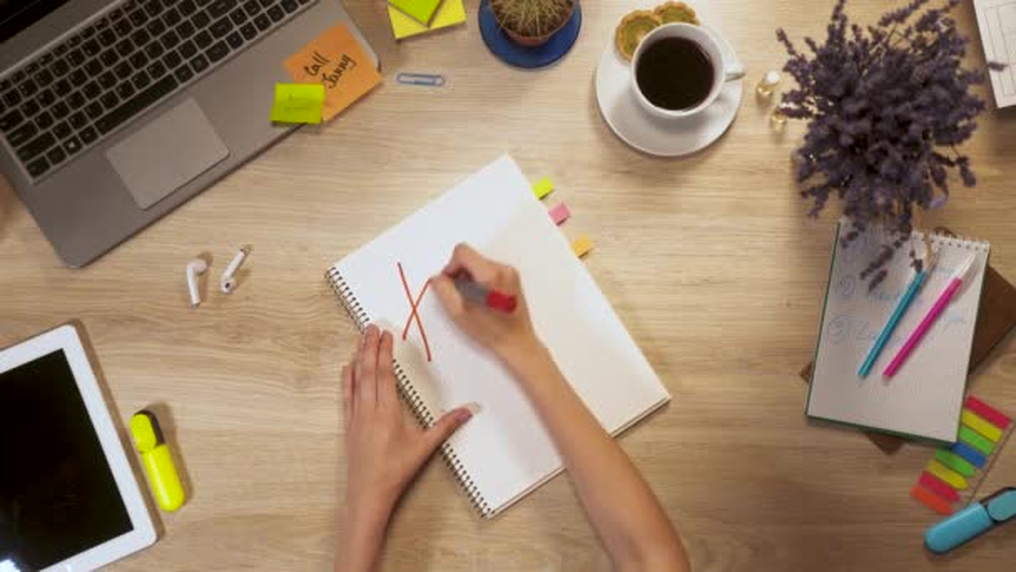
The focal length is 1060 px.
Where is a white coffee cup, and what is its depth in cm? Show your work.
Location: (714, 57)
Edge pixels: (632, 79), (739, 62)
Size in the image = sqrt((739 - 632)^2 + (79 - 62)^2) = 108 px
Physical size ≈ 10.3 cm
Distance = focal length * physical size / size in the image = 1060 * 10.3 / 108 = 101.1 cm
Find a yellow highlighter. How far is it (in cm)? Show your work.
Location: (157, 460)
Edge pixels: (139, 412), (176, 509)
Size in the image = sqrt((176 - 139)^2 + (509 - 412)^2) = 104 px
Physical size ≈ 10.5 cm
Distance = focal length * physical size / size in the image = 1060 * 10.5 / 104 = 107.0 cm
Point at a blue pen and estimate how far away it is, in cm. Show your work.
Location: (896, 318)
Edge pixels: (859, 377), (934, 253)
Size in the image = sqrt((934 - 859)^2 + (377 - 253)^2) = 145 px
Physical size ≈ 14.4 cm
Distance = focal length * physical size / size in the image = 1060 * 14.4 / 145 = 105.3 cm
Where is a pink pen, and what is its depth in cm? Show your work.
Location: (929, 316)
Edge pixels: (886, 378), (976, 255)
Size in the image = sqrt((976 - 886)^2 + (378 - 255)^2) = 152 px
Physical size ≈ 15.1 cm
Distance = focal length * physical size / size in the image = 1060 * 15.1 / 152 = 105.3 cm
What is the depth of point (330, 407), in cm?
109.4
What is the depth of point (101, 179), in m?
1.073
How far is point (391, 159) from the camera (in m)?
1.106
